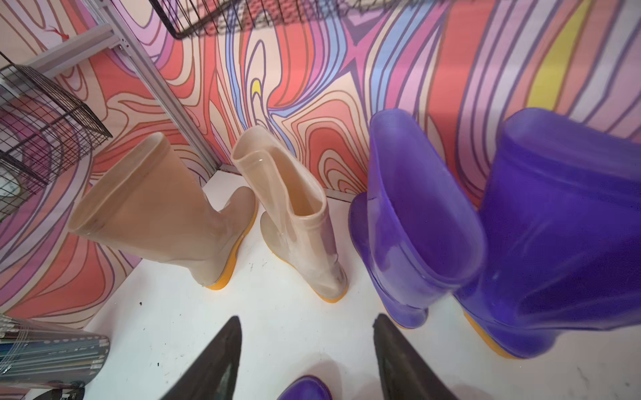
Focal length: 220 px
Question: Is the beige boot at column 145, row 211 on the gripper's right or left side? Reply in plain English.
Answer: Left!

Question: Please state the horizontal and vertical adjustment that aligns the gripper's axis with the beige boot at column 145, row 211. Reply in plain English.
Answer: Shift 0.224 meters to the left and 0.061 meters down.

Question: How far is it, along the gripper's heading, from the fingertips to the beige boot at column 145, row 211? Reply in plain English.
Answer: The beige boot at column 145, row 211 is 0.201 meters ahead.

